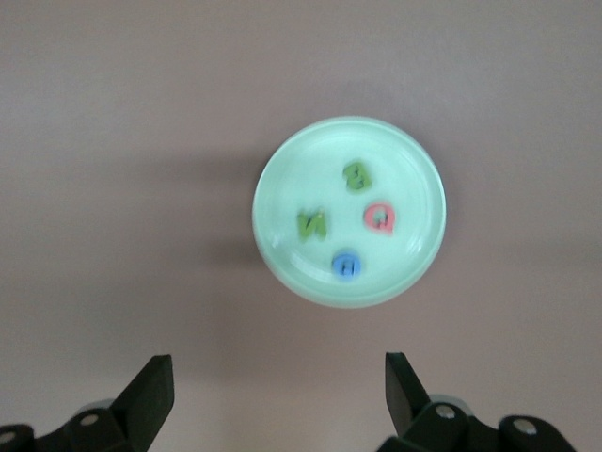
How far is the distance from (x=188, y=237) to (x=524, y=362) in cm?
43.4

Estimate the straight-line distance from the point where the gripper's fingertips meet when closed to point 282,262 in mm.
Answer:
254

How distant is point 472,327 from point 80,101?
524 millimetres

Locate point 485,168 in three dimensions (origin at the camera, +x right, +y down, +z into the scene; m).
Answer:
(0.192, -0.062, 0.381)

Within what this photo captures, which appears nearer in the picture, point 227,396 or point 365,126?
point 365,126

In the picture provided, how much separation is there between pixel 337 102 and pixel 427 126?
0.097 metres

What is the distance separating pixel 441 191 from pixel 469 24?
162 mm

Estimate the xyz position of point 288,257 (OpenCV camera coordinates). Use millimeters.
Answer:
(-17, 35, 420)

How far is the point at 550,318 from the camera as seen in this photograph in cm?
41.8

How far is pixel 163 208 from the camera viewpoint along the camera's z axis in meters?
0.433

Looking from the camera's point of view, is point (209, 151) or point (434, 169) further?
point (209, 151)

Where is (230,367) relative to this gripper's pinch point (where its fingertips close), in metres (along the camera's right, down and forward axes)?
(-0.086, 0.128, 0.322)

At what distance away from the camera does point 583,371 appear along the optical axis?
432mm

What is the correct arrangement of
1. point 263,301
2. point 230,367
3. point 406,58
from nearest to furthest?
point 406,58 < point 263,301 < point 230,367

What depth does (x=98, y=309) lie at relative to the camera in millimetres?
483

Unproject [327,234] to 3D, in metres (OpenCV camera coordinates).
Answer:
(0.028, 0.007, 0.418)

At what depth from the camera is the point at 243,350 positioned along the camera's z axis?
477 millimetres

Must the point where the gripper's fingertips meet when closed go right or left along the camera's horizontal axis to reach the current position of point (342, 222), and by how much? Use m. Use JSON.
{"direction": "right", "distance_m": 0.055}

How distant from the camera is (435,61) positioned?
35.9 centimetres

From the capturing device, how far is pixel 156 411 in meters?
0.131

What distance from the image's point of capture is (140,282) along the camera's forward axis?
0.465 metres

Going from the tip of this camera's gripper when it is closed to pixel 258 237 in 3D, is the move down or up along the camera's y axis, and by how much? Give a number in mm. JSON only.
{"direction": "up", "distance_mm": 48}

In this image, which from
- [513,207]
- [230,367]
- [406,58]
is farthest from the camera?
[230,367]

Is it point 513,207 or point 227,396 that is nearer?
point 513,207

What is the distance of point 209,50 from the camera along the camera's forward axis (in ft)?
1.239

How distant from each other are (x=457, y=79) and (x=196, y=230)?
1.080 feet

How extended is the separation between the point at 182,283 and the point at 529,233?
0.410 metres
